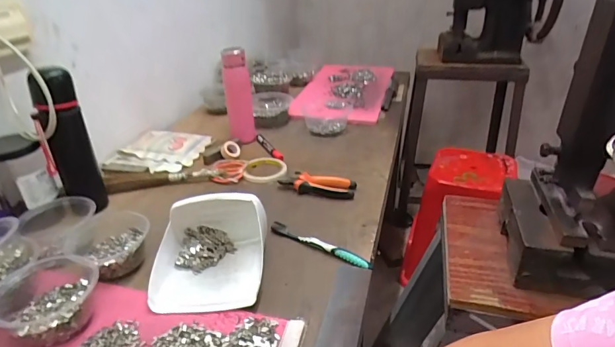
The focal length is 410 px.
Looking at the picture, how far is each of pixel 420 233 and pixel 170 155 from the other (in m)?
0.966

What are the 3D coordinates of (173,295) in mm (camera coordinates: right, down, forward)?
(-179, 163, 544)

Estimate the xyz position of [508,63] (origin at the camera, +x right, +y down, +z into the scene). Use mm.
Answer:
(792, -430, 1597)

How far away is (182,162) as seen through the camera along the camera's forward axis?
2.980 ft

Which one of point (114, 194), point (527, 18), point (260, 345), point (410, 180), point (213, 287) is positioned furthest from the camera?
point (410, 180)

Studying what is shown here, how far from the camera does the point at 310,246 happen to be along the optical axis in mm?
644

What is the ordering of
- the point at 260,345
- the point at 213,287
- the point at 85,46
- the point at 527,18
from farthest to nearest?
the point at 527,18, the point at 85,46, the point at 213,287, the point at 260,345

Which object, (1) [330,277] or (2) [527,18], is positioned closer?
(1) [330,277]

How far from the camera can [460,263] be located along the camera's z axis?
658 millimetres

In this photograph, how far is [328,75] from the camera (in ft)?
4.835

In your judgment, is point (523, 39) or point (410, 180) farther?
point (410, 180)

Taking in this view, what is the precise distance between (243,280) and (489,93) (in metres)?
1.846

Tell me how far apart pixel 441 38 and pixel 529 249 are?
142.8 cm

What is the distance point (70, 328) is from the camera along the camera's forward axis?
1.570 ft

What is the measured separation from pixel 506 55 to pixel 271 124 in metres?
1.062

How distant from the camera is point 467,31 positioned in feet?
5.366

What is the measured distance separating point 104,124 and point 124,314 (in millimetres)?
896

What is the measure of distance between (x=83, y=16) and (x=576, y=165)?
110.7 centimetres

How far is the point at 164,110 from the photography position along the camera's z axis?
49.36 inches

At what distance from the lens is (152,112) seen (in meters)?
1.260

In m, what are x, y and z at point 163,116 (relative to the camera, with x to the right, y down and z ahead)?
(-0.454, -0.180, 1.277)

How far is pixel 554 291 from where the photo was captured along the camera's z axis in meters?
0.590

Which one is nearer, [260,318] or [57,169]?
[260,318]
